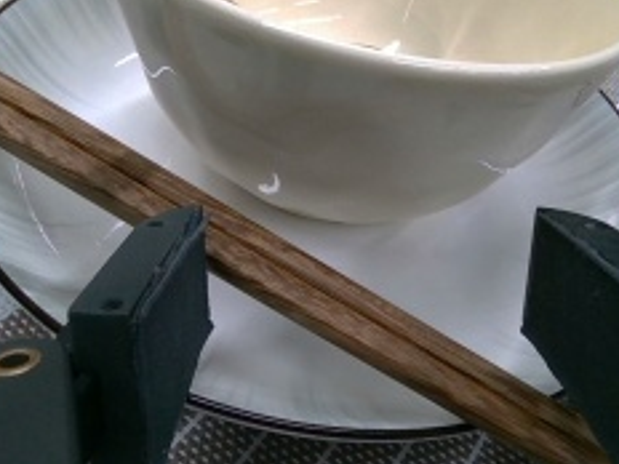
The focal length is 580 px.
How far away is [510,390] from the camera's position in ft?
0.291

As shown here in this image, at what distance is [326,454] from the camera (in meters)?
0.122

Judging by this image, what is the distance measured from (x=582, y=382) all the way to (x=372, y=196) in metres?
0.060

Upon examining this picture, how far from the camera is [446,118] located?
9.7cm

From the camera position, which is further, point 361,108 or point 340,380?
point 340,380

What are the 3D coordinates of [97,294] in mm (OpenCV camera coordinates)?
(-24, 7, 67)

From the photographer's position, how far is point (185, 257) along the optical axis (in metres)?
0.079

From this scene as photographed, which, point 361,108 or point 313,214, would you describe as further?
point 313,214

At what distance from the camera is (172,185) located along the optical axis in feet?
0.337

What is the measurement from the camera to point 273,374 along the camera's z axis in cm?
11.7

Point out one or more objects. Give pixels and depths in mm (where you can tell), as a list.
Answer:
- cream bowl (366, 68): 87 mm
- white plate (558, 198)

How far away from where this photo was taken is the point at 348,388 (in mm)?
118

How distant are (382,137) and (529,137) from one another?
33 millimetres

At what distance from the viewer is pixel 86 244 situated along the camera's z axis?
13.2cm

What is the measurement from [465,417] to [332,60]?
0.190 ft

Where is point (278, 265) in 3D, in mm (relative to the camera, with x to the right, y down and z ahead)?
(-5, 5, 96)

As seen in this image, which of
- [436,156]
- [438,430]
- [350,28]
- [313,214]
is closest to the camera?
[438,430]
